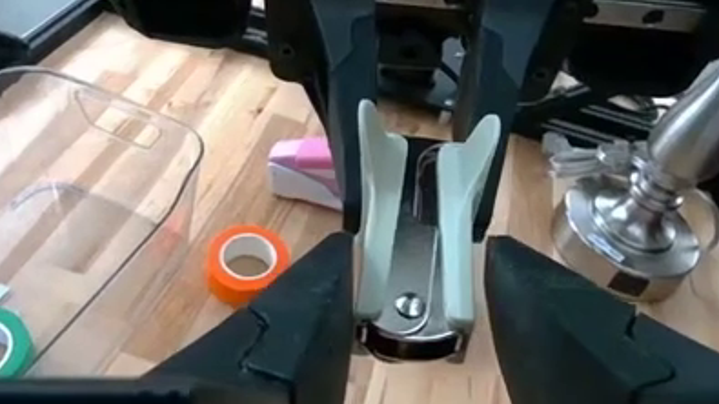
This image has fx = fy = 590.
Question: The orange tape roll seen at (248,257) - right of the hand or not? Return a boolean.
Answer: false

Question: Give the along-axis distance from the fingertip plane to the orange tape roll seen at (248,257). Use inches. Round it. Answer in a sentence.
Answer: Depth-wise, along the approach, the orange tape roll seen at (248,257) lies in front of the fingers by 12 inches.

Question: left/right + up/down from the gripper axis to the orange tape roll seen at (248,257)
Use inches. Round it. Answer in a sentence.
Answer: Aligning the claw with the orange tape roll seen at (248,257) in the gripper frame takes 4 inches left and 6 inches down.

